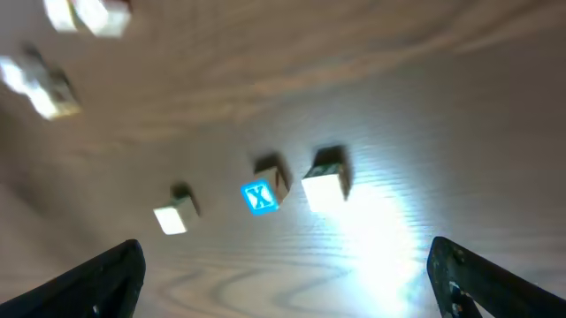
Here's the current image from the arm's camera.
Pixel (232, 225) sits 331 millimetres from the camera.
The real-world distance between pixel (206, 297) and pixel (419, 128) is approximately 348 millimetres.
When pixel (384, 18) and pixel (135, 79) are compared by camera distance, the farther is pixel (135, 79).
